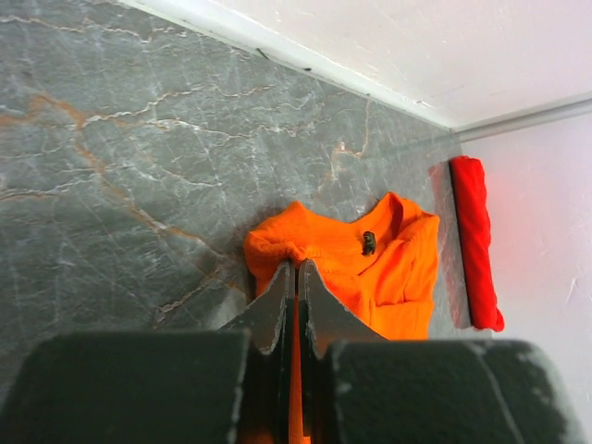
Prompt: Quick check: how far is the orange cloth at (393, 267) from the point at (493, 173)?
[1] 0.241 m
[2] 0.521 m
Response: 2

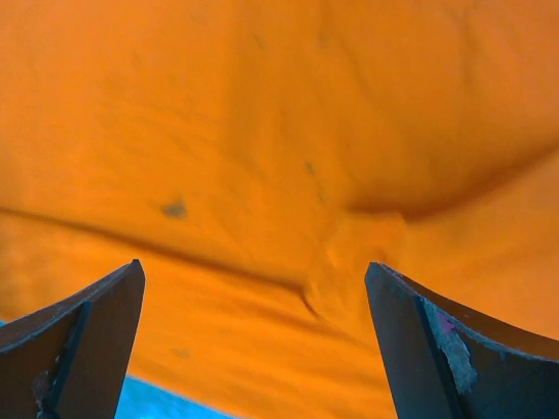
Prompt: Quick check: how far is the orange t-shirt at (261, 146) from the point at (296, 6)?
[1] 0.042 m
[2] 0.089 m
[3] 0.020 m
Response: 2

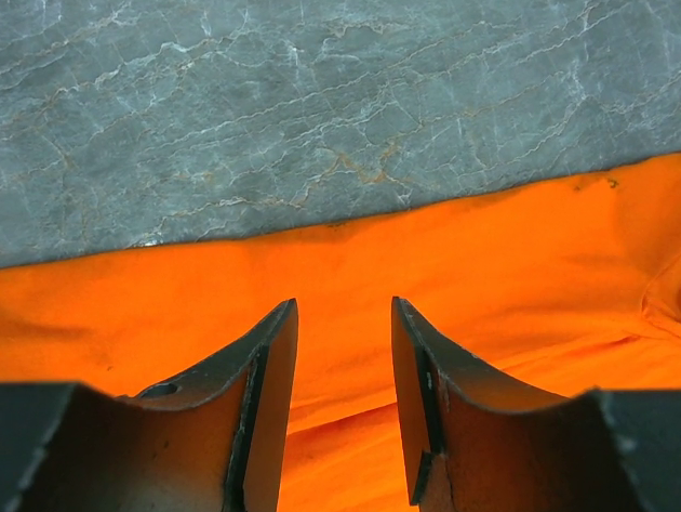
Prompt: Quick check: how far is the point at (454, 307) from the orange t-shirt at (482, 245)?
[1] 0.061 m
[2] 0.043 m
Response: 2

